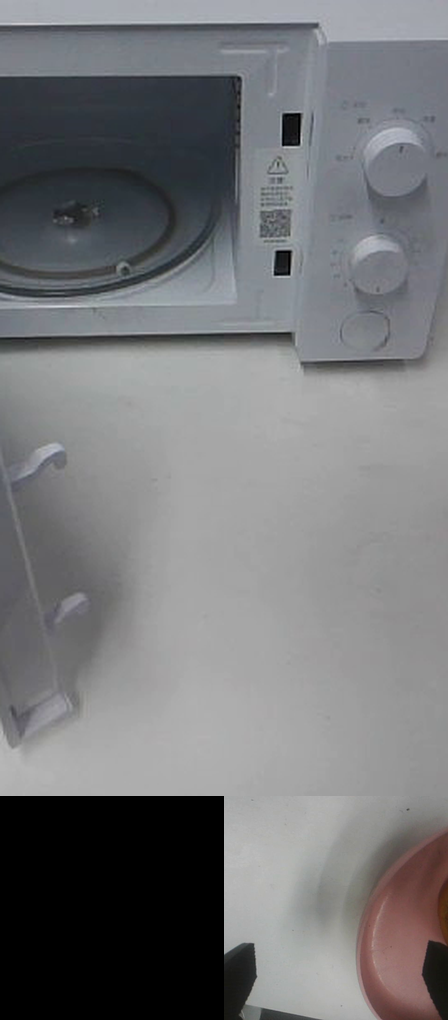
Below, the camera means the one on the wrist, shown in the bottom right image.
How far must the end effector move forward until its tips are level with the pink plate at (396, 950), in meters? Along the tool axis, the pink plate at (396, 950) sits beyond the tool tip by 0.086 meters.
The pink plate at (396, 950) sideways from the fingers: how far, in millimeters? Seen from the wrist camera, the pink plate at (396, 950) is offset from the fingertips by 55 millimeters right.
